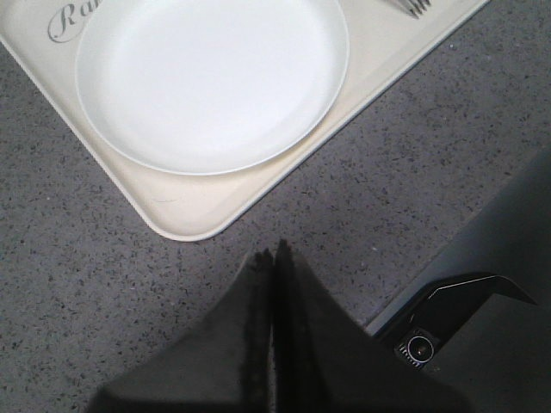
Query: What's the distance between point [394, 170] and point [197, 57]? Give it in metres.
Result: 0.162 metres
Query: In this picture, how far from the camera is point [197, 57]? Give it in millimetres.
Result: 308 millimetres
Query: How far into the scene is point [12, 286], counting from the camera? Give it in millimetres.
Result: 261 millimetres
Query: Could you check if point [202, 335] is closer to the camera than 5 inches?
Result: yes
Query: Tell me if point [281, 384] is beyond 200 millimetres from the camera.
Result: no
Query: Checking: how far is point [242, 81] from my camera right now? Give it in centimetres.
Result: 29.7 centimetres
